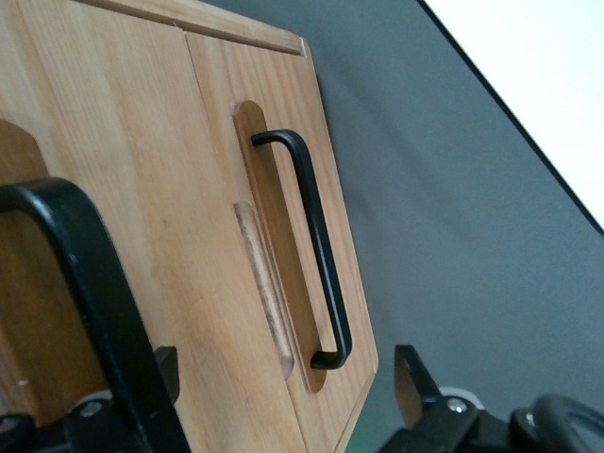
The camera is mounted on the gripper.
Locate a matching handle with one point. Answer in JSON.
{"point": [316, 245]}
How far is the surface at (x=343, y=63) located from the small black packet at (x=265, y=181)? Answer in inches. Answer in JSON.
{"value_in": null}
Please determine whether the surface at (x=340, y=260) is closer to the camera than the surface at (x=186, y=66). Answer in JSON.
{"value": false}
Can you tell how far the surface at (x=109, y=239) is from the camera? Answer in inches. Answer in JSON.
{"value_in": 4.0}
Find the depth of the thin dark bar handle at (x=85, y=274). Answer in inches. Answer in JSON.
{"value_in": 3.7}
